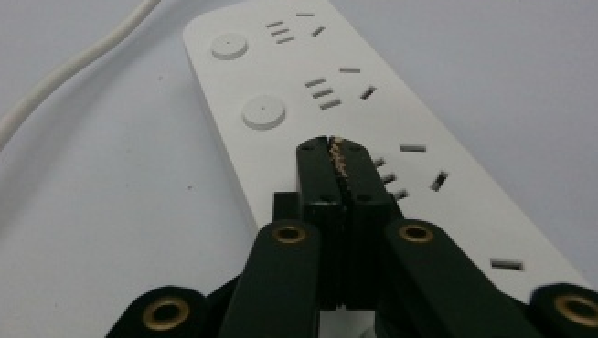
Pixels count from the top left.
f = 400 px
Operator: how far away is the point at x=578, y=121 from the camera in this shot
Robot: Its depth is about 16.7 centimetres.
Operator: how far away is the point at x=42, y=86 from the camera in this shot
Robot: Its depth is about 17.4 centimetres.
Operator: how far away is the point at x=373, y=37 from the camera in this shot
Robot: Its depth is about 21.1 centimetres.
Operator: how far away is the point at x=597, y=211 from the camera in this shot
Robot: Its depth is about 14.0 centimetres.
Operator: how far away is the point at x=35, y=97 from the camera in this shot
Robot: Its depth is about 17.0 centimetres.
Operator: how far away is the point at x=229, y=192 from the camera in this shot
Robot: Its depth is about 15.6 centimetres.
